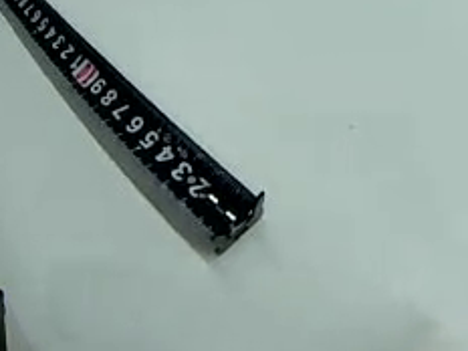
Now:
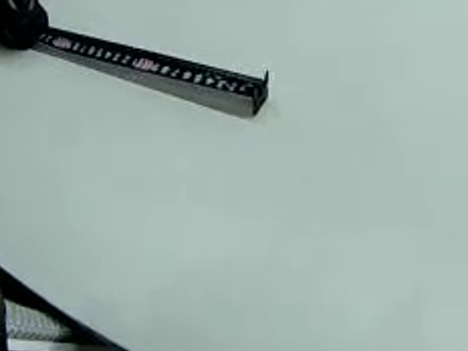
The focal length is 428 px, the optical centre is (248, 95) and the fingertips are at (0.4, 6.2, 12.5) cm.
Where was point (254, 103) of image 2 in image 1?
[226, 235]
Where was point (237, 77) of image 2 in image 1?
[212, 168]
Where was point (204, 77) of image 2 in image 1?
[160, 142]
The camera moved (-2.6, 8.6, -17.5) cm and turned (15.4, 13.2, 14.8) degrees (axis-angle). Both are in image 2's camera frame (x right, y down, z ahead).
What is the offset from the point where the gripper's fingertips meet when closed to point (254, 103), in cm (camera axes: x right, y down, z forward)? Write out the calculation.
In image 1: (226, 235)
Lens distortion: small
With the camera's turn undone = (226, 235) rotated by (-15.4, -13.2, -14.8) degrees = (175, 400)
Shift in y = 400 - 103 = 297 px
Pixels from centre = 400 - 95 = 305 px
Depth = (focal length * move down - pixels from centre * move ahead) / shift = (428 * 8.6 - 305 * (-17.5)) / 297 = (3680.8 - (-5337.5)) / 297 = 9018.3 / 297 = 30.4 cm
Right of the camera = (x - centre x) * depth / focal length = (254 - 248) * 30.4 / 428 = 0.4 cm
Down from the camera = (y - centre y) * depth / focal length = (103 - 95) * 30.4 / 428 = 0.6 cm
From the fingertips = (right, down, depth) - fingertips = (0.4, 0.6, 30.4) - (0.4, 6.2, 12.5) = (0.0, -5.6, 17.9) cm
Between the fingers? no
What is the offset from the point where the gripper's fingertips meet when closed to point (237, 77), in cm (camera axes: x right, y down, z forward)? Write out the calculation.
In image 1: (212, 168)
Lens distortion: small
With the camera's turn undone = (212, 168) rotated by (-15.4, -13.2, -14.8) degrees = (141, 323)
Shift in y = 323 - 77 = 246 px
Pixels from centre = 323 - 95 = 228 px
Depth = (focal length * move down - pixels from centre * move ahead) / shift = (428 * 8.6 - 228 * (-17.5)) / 246 = (3680.8 - (-3990)) / 246 = 7670.8 / 246 = 31.2 cm
Right of the camera = (x - centre x) * depth / focal length = (237 - 248) * 31.2 / 428 = -0.8 cm
Down from the camera = (y - centre y) * depth / focal length = (77 - 95) * 31.2 / 428 = -1.3 cm
From the fingertips = (right, down, depth) - fingertips = (-0.8, -1.3, 31.2) - (0.4, 6.2, 12.5) = (-1.2, -7.5, 18.7) cm
Between the fingers? no
